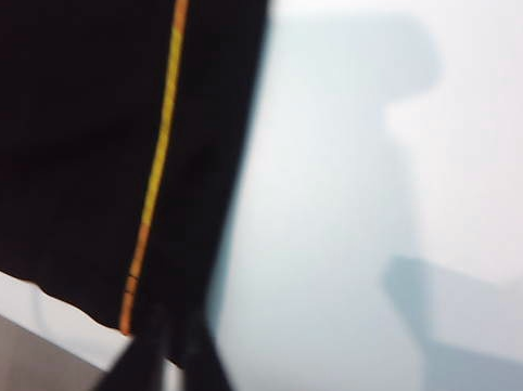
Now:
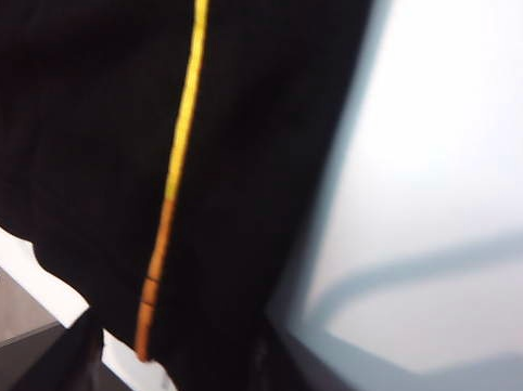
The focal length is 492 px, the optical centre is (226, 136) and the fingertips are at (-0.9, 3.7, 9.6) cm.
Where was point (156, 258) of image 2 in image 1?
[135, 263]
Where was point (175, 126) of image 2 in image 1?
[149, 180]
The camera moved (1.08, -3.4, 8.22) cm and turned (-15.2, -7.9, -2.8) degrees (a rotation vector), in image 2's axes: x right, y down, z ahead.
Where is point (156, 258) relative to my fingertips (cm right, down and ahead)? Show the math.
Same point in image 1: (135, 263)
Lens distortion: small
Without the rotation = (135, 263) rotated by (15.2, 7.9, 2.8) degrees = (203, 126)
Disparity in y = 126 − 258 = -132 px
Pixels from centre = 126 − 136 = -10 px
Depth = (focal length × move down − pixels from centre × move ahead) / disparity = (492 × (-3.4) − (-10) × 8.22) / (-132) = (-1672.8 − (-82.2)) / (-132) = -1590.6 / (-132) = 12.0 cm
Right of the camera = (x − centre x) × depth / focal length = (156 − 226) × 12.0 / 492 = -1.7 cm
Down from the camera = (y − centre y) × depth / focal length = (258 − 136) × 12.0 / 492 = 3.0 cm
Offset = (right, down, depth) − fingertips = (-1.7, 3.0, 12.0) − (-0.9, 3.7, 9.6) = (-0.8, -0.7, 2.4) cm
Between the fingers? no
